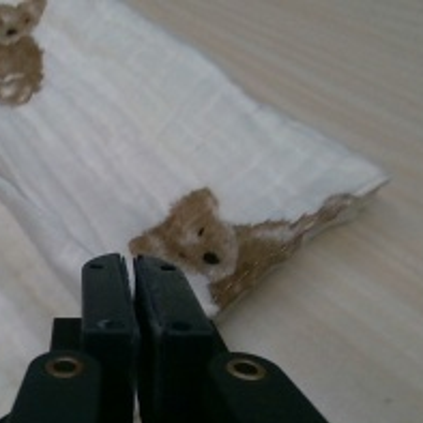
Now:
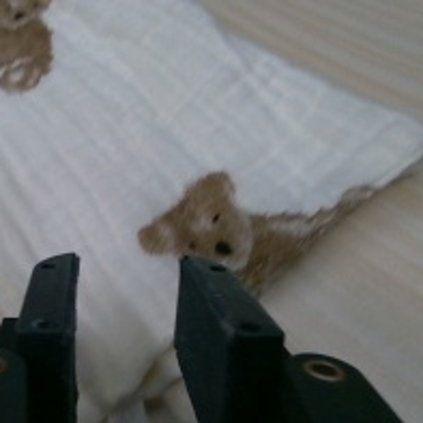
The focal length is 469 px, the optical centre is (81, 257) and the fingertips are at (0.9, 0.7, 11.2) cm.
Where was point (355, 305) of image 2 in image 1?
[294, 350]
